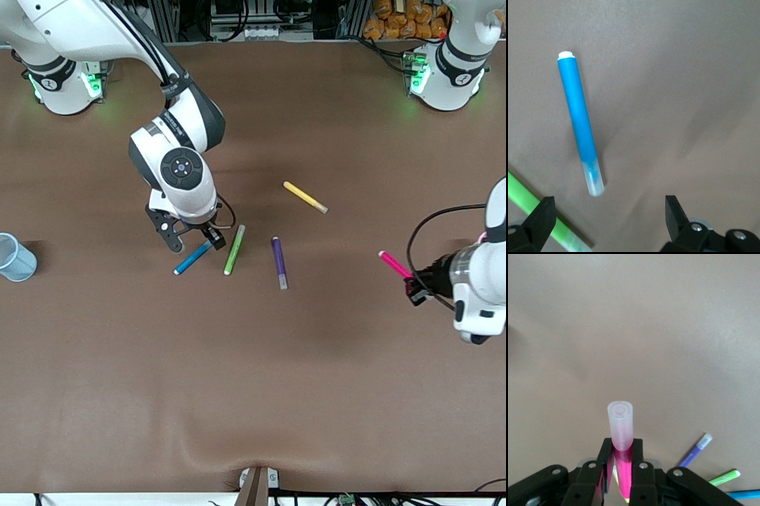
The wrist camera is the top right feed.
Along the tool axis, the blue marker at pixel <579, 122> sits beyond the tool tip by 0.018m.
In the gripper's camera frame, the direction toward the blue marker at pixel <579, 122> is up.
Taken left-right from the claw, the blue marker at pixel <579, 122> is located 0.027m left.
